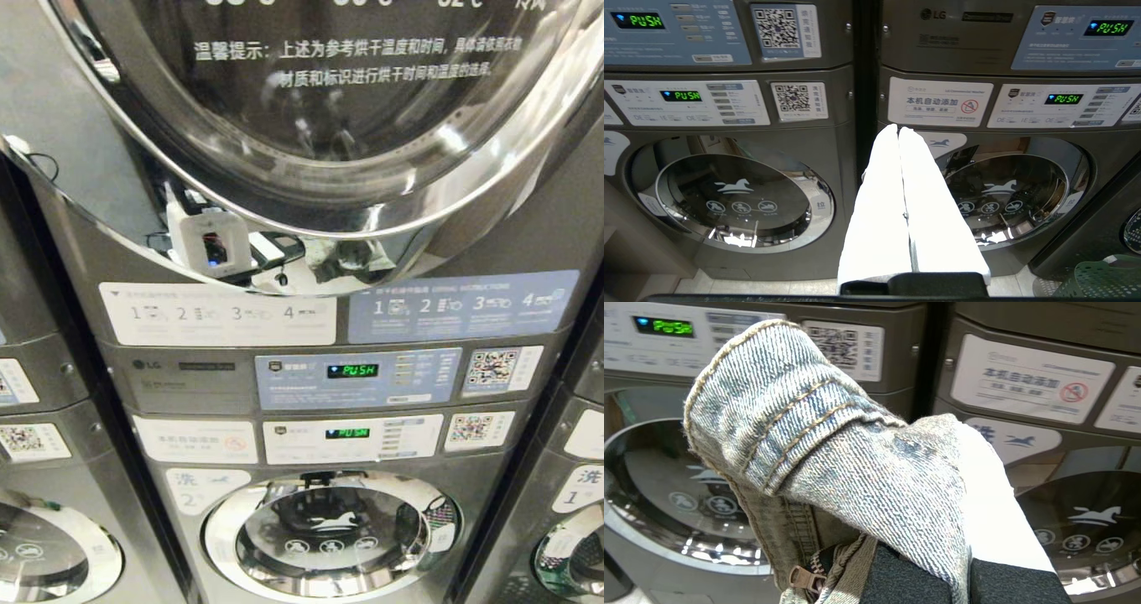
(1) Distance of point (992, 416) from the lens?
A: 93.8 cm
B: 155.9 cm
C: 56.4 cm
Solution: C
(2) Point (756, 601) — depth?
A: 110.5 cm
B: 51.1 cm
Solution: A
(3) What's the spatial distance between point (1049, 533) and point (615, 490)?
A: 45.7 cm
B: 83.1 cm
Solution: B
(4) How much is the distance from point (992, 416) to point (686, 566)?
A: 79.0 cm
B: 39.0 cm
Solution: A
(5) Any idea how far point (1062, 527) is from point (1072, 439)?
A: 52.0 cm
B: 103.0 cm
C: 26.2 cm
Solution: C
